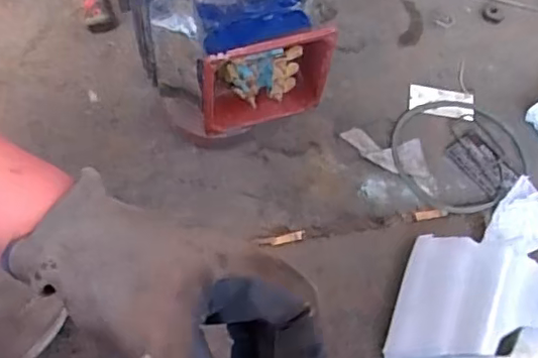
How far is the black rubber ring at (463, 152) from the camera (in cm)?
72.3
